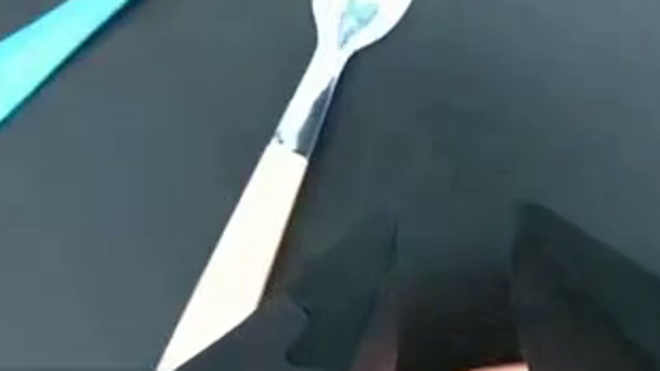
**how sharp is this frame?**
soft and a bit blurry

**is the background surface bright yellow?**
no, it's dark grey

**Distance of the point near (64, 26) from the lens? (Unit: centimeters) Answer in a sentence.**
The distance from the camera to the point near (64, 26) comes out to 17.3 cm.

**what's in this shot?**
A utensil with a pale tan handle and a shiny rounded end lies on a dark grey surface, with a turquoise strip at the upper left and dark gripper fingers at the bottom.

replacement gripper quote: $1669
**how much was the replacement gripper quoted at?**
$1669

